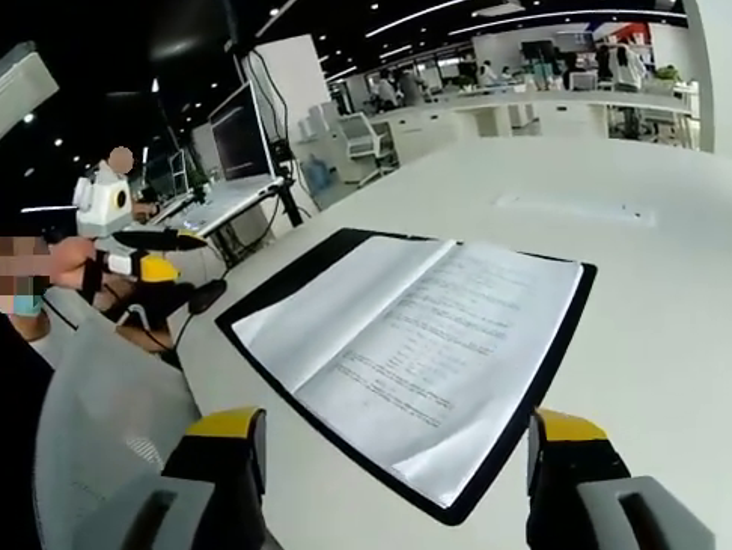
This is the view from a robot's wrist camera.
**Does the surface at (529,303) fall at a range of less than 500 mm from the camera? (yes/no)**
yes

**For this image, determine the depth of the surface at (603,166). (in millimeters) No need to be exact. Reply in plain English.**
546 mm.

**From the camera's point of view, is the surface at (595,306) or the surface at (503,244) farther away? Reply in plain English.**
The surface at (503,244).

**Which lies at the greater depth: the surface at (627,118) or the surface at (389,400)? Reply in plain English.**
The surface at (627,118) is farther.

**From this vantage point, how far off is the surface at (297,303), in millimeters? No need to be exact. Reply in plain English.**
Roughly 454 mm.

